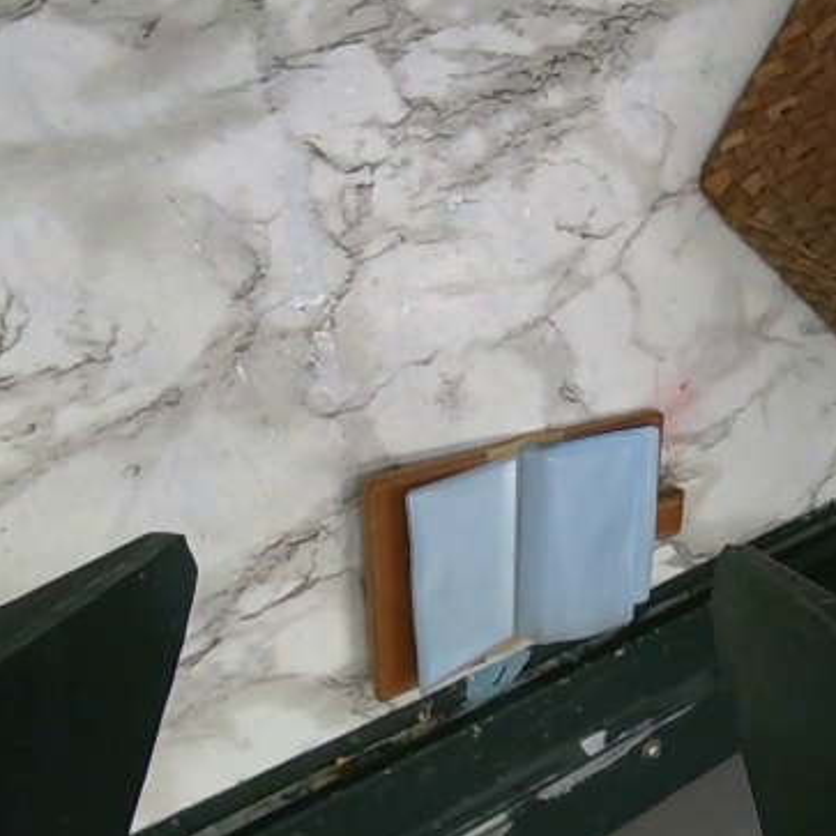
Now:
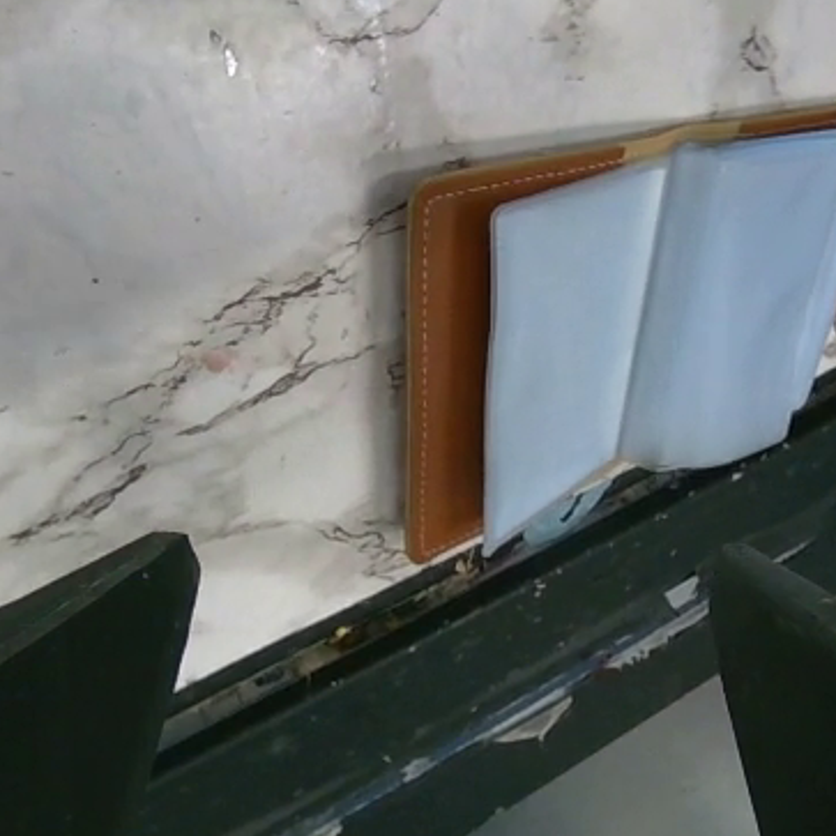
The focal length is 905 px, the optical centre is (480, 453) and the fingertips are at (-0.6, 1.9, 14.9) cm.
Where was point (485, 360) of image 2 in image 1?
[410, 574]
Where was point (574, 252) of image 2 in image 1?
[463, 511]
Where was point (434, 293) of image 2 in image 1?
[379, 537]
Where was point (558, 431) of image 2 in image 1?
[467, 617]
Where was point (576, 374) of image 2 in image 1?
[474, 581]
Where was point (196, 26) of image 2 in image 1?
[256, 418]
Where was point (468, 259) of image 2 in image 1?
[397, 518]
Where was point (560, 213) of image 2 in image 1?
[450, 490]
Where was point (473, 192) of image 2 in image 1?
[397, 483]
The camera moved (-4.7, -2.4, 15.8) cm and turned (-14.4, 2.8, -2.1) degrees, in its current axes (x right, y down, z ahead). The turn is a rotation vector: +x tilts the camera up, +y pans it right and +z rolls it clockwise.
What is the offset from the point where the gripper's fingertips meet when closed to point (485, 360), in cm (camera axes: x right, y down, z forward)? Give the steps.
In image 1: (410, 574)
Lens distortion: small
With the camera's turn undone = (410, 574) rotated by (14.4, -2.8, 2.1) degrees = (365, 342)
Disparity in x = 365 - 485 = -120 px
Pixels from centre = 365 - 480 = -115 px
Depth = (focal length × move right - pixels from centre × move ahead) / disparity = (905 × (-4.7) - (-115) × 15.8) / (-120) = (-4253.5 - (-1817)) / (-120) = -2436.5 / (-120) = 20.3 cm
Right of the camera = (x - centre x) × depth / focal length = (485 - 480) × 20.3 / 905 = 0.1 cm
Down from the camera = (y - centre y) × depth / focal length = (360 - 453) × 20.3 / 905 = -2.1 cm
Offset = (right, down, depth) - fingertips = (0.1, -2.1, 20.3) - (-0.6, 1.9, 14.9) = (0.7, -4.0, 5.4) cm
If I closed now, would that point be between the fingertips? no
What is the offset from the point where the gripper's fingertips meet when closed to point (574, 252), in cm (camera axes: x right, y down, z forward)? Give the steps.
In image 1: (463, 511)
Lens distortion: small
With the camera's turn undone = (463, 511) rotated by (14.4, -2.8, 2.1) degrees = (420, 280)
Disparity in x = 420 - 574 = -154 px
Pixels from centre = 420 - 480 = -60 px
Depth = (focal length × move right - pixels from centre × move ahead) / disparity = (905 × (-4.7) - (-60) × 15.8) / (-154) = (-4253.5 - (-948)) / (-154) = -3305.5 / (-154) = 21.5 cm
Right of the camera = (x - centre x) × depth / focal length = (574 - 480) × 21.5 / 905 = 2.2 cm
Down from the camera = (y - centre y) × depth / focal length = (252 - 453) × 21.5 / 905 = -4.8 cm
Offset = (right, down, depth) - fingertips = (2.2, -4.8, 21.5) - (-0.6, 1.9, 14.9) = (2.8, -6.7, 6.6) cm
If I closed now, would that point be between the fingertips? no
